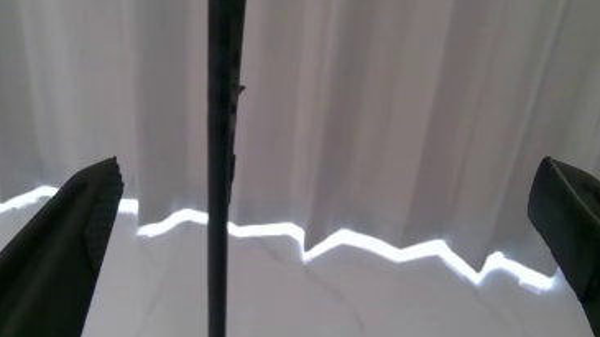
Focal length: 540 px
Q: Length of the straight line joining point x=278, y=69 and point x=316, y=203? (Unit: m)
A: 0.34 m
Q: Length of the straight line joining point x=398, y=217 and point x=153, y=211? (Unit: m)
A: 0.62 m
Q: Work out how far point x=120, y=318 is from point x=306, y=152. (Unit: m)
A: 0.56 m
Q: How far is point x=278, y=69 from me, looking through this camera? (Unit: m)
A: 1.22 m
